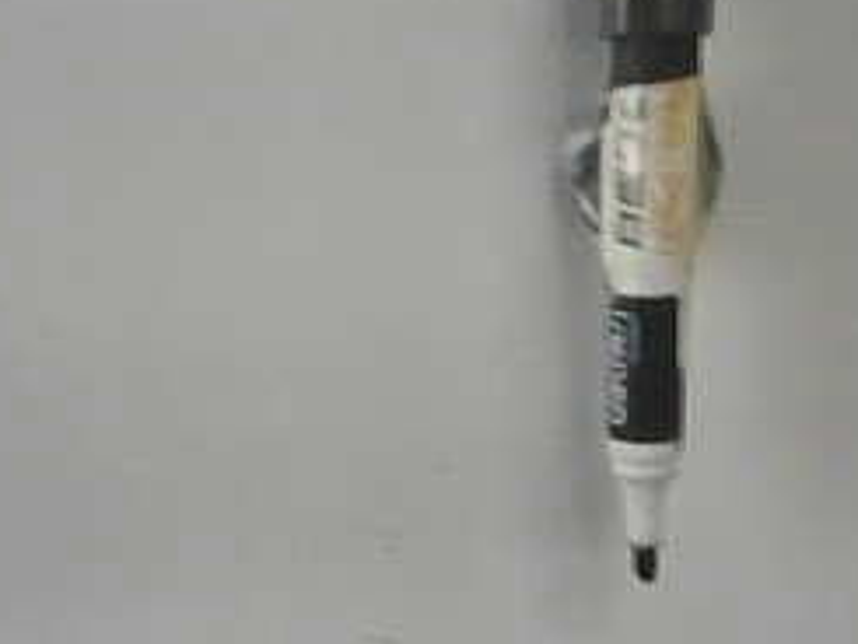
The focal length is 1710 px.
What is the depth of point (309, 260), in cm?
34.1
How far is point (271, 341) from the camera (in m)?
0.346
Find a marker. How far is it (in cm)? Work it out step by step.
Location: (656, 15)
Edges: (599, 208), (697, 210)
Apparent size = sqrt((697 - 599)**2 + (210 - 208)**2) = 98 px
Real size ~ 1.8 cm
Distance from the camera = focal length * real size / apparent size = 1710 * 1.8 / 98 = 31.4 cm
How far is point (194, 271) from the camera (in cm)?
34.1
